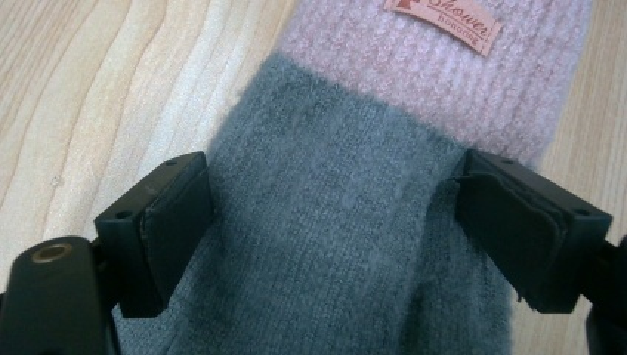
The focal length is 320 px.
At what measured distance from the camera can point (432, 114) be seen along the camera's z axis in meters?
0.095

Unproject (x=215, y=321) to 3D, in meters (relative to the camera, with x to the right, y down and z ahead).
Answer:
(-0.027, 0.040, 0.089)

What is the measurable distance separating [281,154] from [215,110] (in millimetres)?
39

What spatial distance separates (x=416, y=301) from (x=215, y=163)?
0.071 m

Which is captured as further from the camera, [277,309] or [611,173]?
[611,173]

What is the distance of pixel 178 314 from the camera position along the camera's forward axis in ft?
0.296

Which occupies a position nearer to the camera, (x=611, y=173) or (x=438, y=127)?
(x=438, y=127)

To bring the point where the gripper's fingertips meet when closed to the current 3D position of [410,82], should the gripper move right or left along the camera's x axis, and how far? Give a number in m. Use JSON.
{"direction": "right", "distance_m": 0.024}

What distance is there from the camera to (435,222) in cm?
9.3

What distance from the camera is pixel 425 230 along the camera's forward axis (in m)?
0.092

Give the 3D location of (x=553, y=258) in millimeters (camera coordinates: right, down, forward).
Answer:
(46, 15, 61)

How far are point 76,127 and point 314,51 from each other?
0.089 metres

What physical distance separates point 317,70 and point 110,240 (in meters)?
0.070

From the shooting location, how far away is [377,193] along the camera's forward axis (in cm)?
9.2

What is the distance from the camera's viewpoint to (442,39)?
3.81 inches

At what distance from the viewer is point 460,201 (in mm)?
92

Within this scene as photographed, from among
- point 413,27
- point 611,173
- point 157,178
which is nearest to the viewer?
point 157,178

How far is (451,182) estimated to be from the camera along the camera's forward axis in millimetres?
94

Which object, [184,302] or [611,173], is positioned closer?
[184,302]

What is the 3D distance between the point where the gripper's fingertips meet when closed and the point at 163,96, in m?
0.066

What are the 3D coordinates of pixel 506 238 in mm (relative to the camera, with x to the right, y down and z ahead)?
(44, 14, 74)

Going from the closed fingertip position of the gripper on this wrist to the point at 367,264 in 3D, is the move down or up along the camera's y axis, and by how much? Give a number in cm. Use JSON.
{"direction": "down", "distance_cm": 2.8}

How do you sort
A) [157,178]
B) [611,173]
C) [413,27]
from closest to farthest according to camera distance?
[157,178] → [413,27] → [611,173]

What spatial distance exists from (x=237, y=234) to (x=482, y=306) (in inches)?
2.82

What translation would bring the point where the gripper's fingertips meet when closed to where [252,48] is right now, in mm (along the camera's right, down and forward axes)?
(-28, -45, 15)

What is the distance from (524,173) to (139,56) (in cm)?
13.2

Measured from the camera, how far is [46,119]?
0.115 meters
